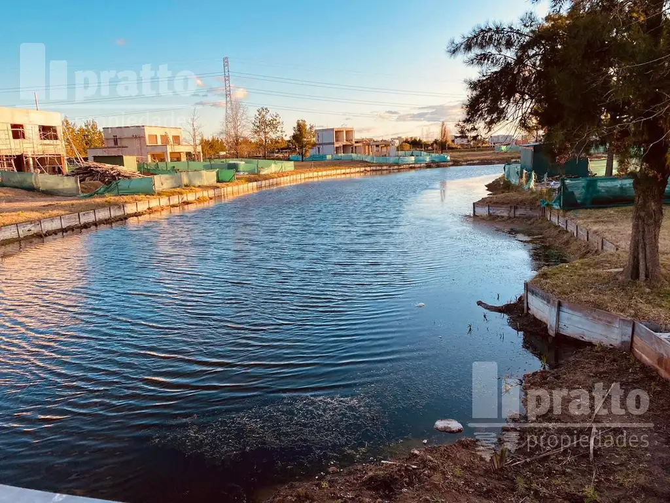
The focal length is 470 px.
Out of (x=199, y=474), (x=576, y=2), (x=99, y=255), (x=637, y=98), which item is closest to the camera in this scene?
(x=199, y=474)

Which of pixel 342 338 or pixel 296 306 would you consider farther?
pixel 296 306

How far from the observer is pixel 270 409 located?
6855mm

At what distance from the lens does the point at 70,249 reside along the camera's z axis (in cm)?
1892

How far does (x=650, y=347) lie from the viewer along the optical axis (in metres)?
6.73

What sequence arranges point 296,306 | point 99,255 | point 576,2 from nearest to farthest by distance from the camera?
point 576,2 < point 296,306 < point 99,255

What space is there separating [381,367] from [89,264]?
1250 centimetres

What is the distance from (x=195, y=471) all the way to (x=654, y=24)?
31.2 feet

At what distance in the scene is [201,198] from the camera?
1447 inches

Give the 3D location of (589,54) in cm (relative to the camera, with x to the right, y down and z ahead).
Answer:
(423, -326, 783)

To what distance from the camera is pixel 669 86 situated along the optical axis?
6621mm

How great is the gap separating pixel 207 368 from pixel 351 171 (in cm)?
6573

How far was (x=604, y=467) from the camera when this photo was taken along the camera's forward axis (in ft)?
15.9

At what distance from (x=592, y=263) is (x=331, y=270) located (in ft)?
23.4

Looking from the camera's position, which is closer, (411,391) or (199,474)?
(199,474)

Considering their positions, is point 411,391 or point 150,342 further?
point 150,342

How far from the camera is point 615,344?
7586 millimetres

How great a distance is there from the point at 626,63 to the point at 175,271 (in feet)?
42.3

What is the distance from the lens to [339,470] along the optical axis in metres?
5.46

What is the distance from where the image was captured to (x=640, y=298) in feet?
27.6

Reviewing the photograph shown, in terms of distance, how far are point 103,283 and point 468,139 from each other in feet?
35.8

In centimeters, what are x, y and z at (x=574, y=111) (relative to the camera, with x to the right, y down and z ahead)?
(412, -240, 811)

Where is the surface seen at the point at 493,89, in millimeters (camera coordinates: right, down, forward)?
(3056, -3119, 9086)
